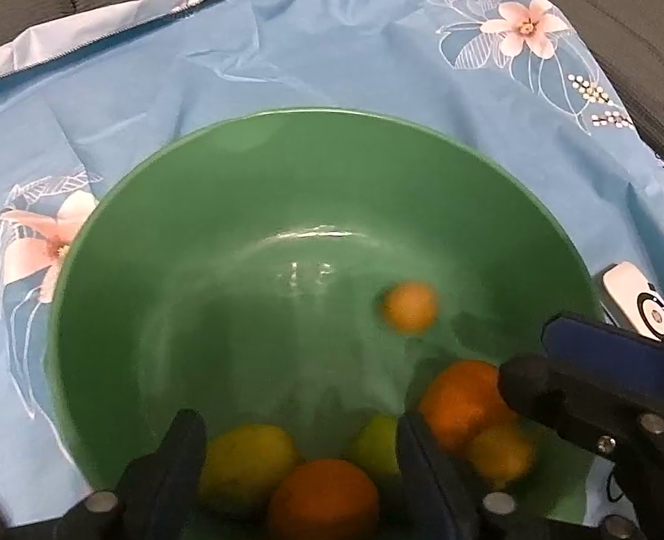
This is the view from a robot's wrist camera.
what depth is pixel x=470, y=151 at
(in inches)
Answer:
I'd estimate 7.6 inches.
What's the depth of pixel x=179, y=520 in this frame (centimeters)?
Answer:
7.7 centimeters.
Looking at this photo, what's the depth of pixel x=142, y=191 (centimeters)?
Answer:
I'd estimate 16.5 centimeters.
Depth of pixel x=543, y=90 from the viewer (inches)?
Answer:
Its depth is about 17.1 inches.
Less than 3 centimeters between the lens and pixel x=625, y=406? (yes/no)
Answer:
No
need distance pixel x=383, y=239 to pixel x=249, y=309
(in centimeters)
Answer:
~8.4 centimeters
